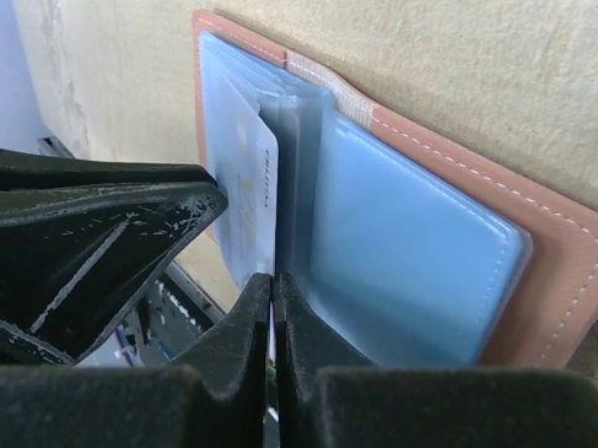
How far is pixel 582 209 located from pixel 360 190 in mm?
53

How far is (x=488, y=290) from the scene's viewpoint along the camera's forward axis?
101mm

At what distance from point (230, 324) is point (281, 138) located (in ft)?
0.196

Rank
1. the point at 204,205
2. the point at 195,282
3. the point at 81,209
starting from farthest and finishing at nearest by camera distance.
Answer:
the point at 195,282 → the point at 204,205 → the point at 81,209

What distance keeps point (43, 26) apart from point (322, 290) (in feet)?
1.377

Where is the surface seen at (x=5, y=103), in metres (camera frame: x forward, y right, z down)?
(0.591, -0.372, -0.153)

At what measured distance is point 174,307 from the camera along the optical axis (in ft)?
1.044

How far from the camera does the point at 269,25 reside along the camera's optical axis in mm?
152

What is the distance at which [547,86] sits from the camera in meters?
0.089

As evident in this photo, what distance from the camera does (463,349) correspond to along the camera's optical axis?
0.112 meters

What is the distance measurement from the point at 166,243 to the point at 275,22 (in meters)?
0.083

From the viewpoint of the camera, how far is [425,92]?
0.111 metres

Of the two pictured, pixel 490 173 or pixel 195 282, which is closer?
pixel 490 173

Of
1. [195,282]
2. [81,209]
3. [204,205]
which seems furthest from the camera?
[195,282]

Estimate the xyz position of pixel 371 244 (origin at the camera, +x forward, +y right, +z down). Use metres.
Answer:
(0.130, 0.019, 0.006)

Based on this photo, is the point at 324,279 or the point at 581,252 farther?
the point at 324,279

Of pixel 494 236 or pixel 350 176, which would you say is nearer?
pixel 494 236

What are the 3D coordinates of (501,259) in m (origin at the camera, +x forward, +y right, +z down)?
(0.096, 0.040, 0.007)

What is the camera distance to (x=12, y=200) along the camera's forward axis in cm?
14.0

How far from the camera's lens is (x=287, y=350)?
0.288 ft

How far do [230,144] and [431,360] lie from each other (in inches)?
3.76

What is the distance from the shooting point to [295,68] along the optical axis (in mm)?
142
